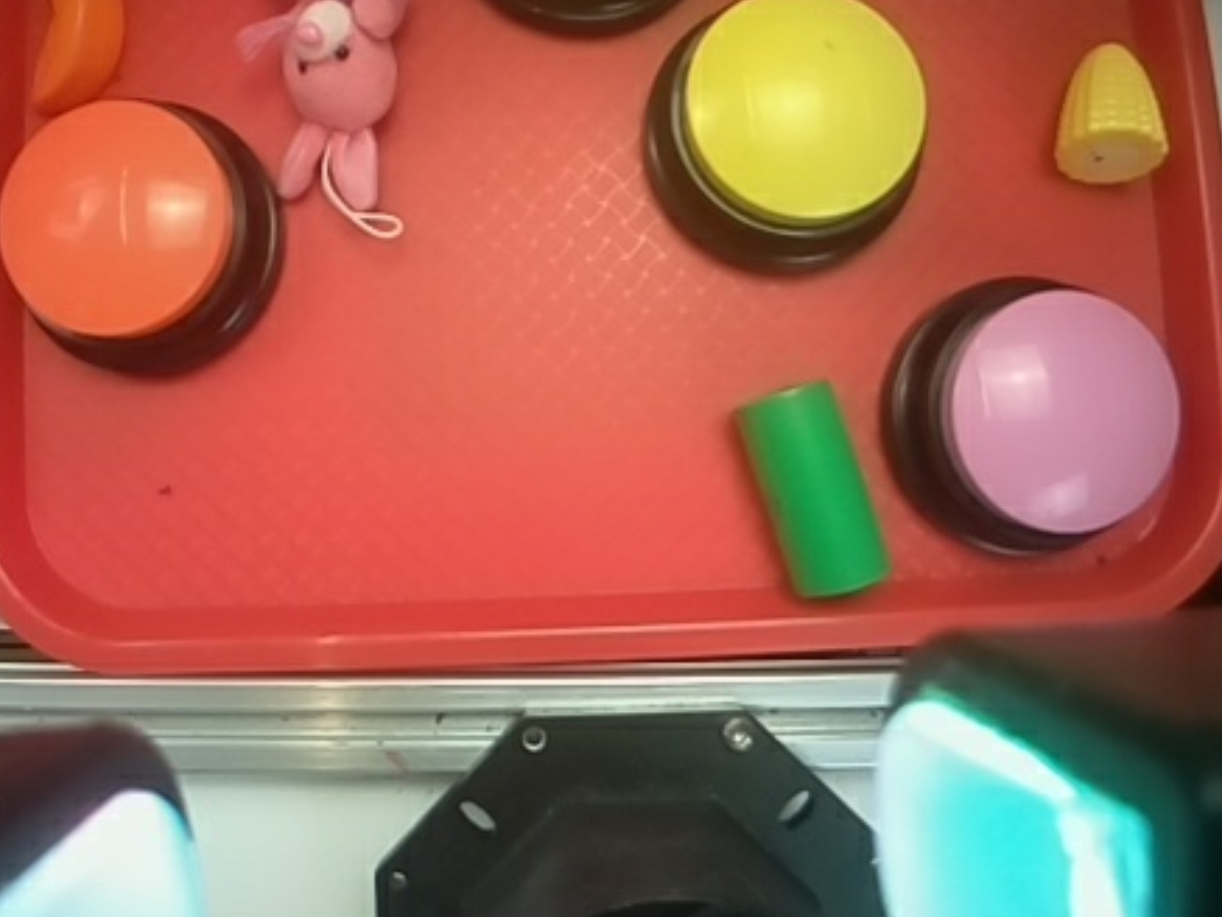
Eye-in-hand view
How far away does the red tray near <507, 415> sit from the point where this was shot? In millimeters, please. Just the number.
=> 295
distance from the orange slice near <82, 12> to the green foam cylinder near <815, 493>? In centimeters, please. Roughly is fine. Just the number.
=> 27
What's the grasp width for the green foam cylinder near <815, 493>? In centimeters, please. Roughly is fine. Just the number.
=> 3
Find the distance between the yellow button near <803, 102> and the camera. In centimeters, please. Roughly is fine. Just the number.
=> 26
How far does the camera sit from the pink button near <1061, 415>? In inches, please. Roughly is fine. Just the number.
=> 11
